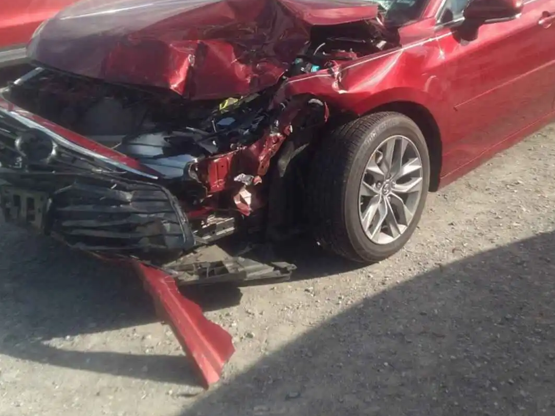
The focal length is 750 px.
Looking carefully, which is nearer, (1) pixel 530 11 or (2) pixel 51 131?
(2) pixel 51 131

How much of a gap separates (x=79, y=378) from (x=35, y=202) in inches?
29.2

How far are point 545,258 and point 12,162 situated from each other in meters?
2.58

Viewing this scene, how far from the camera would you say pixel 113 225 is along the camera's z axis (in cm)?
305

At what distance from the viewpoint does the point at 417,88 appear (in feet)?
12.0

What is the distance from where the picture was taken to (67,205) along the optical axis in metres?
3.11

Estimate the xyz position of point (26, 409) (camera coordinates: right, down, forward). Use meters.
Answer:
(-0.93, 0.74, 2.93)

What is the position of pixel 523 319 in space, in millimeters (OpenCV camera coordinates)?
(1086, 492, 3271)

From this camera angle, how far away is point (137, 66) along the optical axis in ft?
11.1

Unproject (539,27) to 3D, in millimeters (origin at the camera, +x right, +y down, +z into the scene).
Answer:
(1596, -1098, 4382)

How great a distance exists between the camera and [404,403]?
2.82m

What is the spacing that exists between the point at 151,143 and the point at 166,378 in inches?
40.0

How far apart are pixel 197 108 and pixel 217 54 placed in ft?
0.92

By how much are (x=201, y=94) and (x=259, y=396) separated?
129 centimetres

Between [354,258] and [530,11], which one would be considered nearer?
[354,258]

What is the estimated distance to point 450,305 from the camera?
134 inches

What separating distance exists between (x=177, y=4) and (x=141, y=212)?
139 centimetres

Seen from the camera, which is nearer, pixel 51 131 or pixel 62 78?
pixel 51 131

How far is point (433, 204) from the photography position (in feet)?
14.6

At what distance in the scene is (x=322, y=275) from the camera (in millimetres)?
3735

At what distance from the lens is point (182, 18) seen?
361 centimetres
